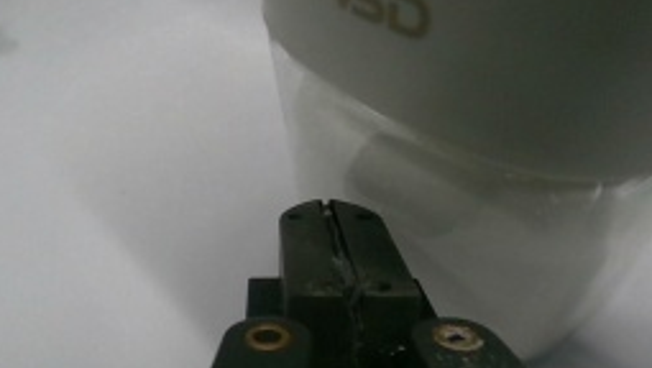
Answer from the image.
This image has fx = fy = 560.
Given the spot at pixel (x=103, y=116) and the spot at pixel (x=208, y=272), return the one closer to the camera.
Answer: the spot at pixel (x=208, y=272)
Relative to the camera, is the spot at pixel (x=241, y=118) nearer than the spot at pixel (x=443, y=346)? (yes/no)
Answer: no
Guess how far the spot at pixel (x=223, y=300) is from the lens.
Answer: 13.9 centimeters
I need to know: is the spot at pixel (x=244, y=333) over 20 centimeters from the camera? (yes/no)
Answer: no
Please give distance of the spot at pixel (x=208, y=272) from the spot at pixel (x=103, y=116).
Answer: 7.6 centimeters
